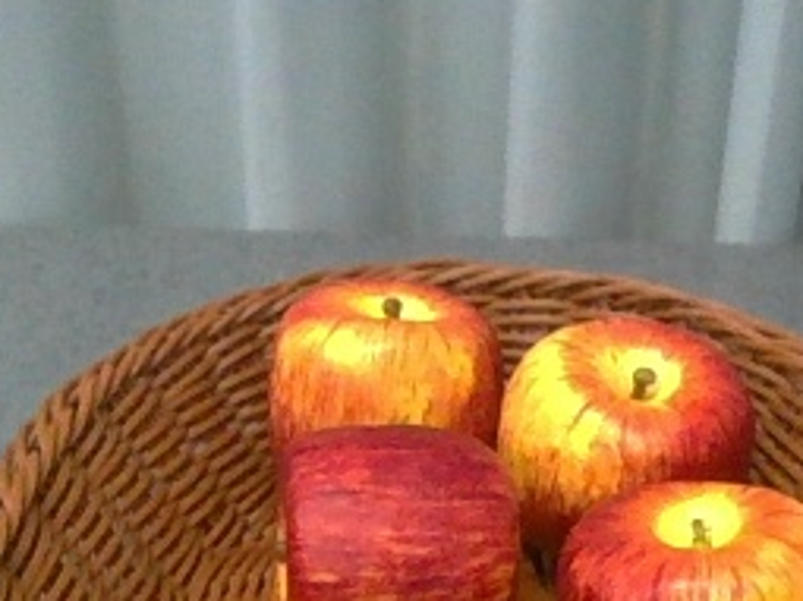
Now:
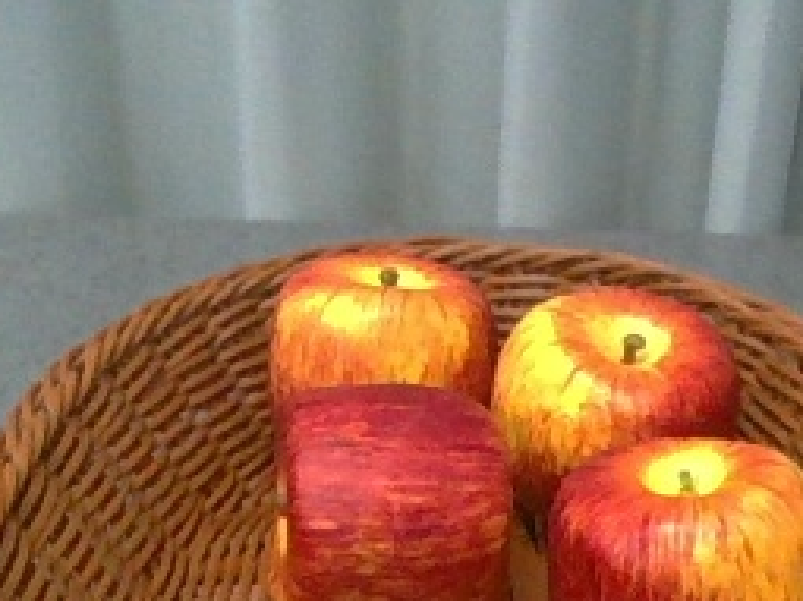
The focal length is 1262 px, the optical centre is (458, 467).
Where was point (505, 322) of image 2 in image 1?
[511, 349]
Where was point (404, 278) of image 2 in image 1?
[408, 308]
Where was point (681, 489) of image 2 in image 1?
[694, 540]
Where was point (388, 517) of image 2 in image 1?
[391, 569]
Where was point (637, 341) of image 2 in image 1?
[648, 376]
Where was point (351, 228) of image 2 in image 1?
[355, 237]
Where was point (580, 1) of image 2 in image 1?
[588, 8]
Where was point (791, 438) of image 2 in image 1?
out of view
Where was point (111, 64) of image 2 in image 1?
[111, 72]
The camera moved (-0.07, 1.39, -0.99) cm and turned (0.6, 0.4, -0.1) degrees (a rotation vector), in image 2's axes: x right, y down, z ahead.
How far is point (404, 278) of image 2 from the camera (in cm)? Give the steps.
Match in image 1: (408, 308)
Lens distortion: small
Without the rotation = (408, 308) rotated by (-0.6, -0.4, 0.1) degrees = (400, 321)
Disparity in y = 321 - 278 = 43 px
Pixels from centre = 321 - 467 = -146 px
Depth = (focal length × move down - pixels from centre × move ahead) / disparity = (1262 × 1.39 - (-146) × (-0.99)) / 43 = (1754.18 - 144.54) / 43 = 1609.64 / 43 = 37.4 cm
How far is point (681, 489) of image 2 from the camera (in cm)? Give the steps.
Match in image 1: (694, 540)
Lens distortion: small
Without the rotation = (694, 540) rotated by (-0.6, -0.4, 0.1) degrees = (685, 554)
Disparity in y = 554 - 489 = 65 px
Pixels from centre = 554 - 467 = 87 px
Depth = (focal length × move down - pixels from centre × move ahead) / disparity = (1262 × 1.39 - 87 × (-0.99)) / 65 = (1754.18 - (-86.13)) / 65 = 1840.31 / 65 = 28.3 cm
